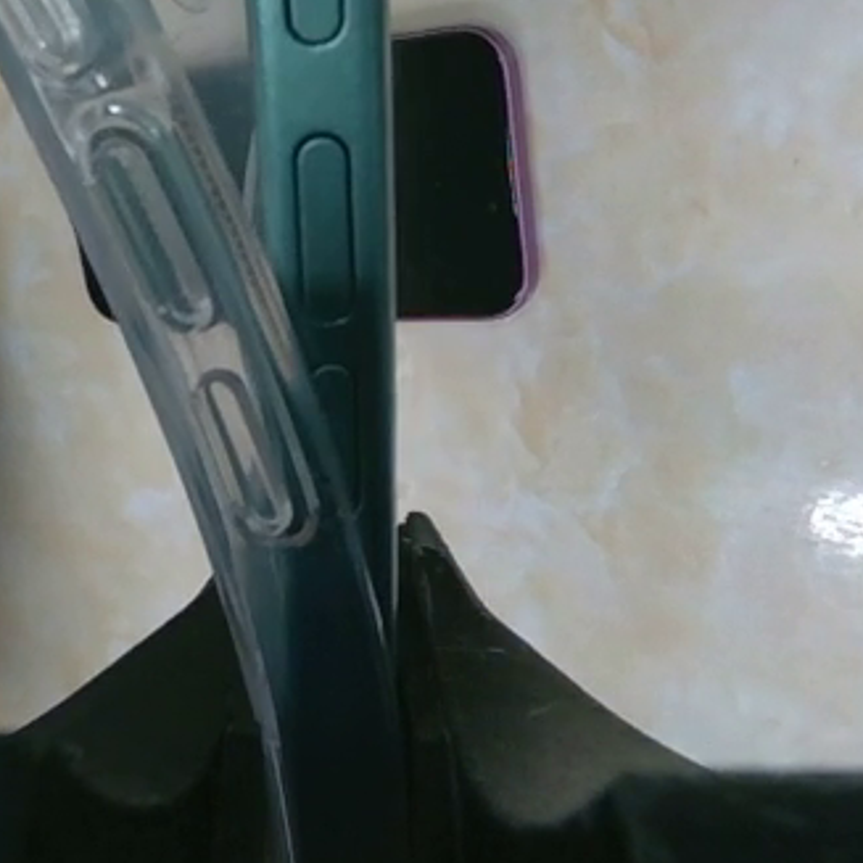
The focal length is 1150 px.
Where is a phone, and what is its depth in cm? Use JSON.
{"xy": [455, 83], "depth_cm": 27.3}
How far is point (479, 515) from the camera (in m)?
0.319
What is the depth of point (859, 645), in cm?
27.7
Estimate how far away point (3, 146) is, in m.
0.364
